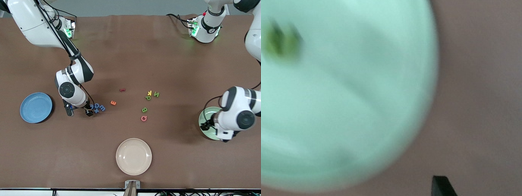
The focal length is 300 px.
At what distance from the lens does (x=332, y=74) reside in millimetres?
202

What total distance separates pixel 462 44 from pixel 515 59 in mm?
35

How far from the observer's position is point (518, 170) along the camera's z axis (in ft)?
0.739

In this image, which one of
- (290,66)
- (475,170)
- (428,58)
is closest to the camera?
(428,58)

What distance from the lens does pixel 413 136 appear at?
0.728 feet

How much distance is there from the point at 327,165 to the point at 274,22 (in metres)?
0.109

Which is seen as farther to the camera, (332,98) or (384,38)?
(332,98)

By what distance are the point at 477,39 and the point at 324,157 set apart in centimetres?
13.6

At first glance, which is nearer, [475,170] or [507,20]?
[507,20]

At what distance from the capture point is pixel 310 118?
0.216 metres

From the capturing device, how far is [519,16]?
7.32 inches

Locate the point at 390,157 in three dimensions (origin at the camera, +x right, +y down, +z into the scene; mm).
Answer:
(-1, 45, 230)

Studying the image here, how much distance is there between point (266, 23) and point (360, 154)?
4.43 inches

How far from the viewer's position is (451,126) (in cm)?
21.7

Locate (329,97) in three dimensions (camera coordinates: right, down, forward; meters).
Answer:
(-0.045, 0.000, 0.208)

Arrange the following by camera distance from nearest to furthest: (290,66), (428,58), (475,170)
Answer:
1. (428,58)
2. (290,66)
3. (475,170)

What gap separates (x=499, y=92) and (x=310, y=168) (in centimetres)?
14.5

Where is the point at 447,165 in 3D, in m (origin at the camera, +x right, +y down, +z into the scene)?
(0.042, 0.050, 0.228)

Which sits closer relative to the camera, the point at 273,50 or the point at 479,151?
the point at 273,50

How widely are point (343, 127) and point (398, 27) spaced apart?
8.3 cm

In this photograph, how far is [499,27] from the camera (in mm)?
189

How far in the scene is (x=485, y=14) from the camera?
7.35 inches

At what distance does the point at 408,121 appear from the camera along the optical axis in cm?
19.5
